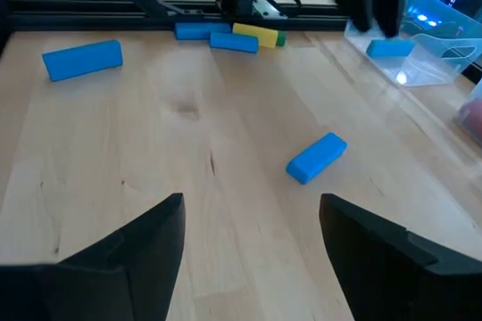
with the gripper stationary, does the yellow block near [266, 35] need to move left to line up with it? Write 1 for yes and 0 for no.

1

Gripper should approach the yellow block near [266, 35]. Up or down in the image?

Up

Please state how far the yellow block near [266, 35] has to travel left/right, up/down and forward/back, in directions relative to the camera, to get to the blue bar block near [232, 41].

Left: 5.5 cm, down: 1.7 cm, back: 1.8 cm

